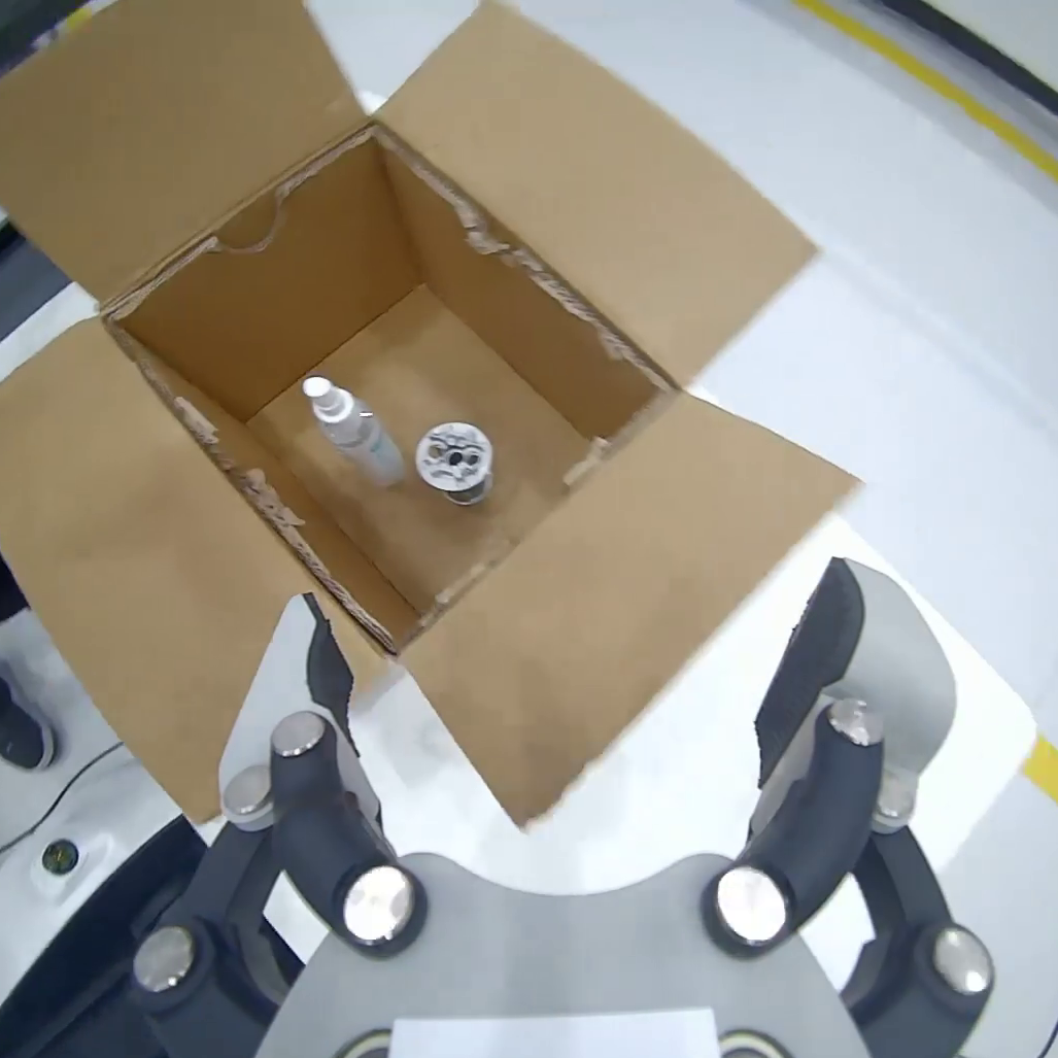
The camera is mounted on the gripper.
**Question:** The spray bottle width, in cm? Round it. Write numbers in words.
**Answer:** four centimetres

**Question:** Checking: how far is the spray bottle from my camera right now, in cm? Round it. Write numbers in words.
**Answer:** thirty-five centimetres

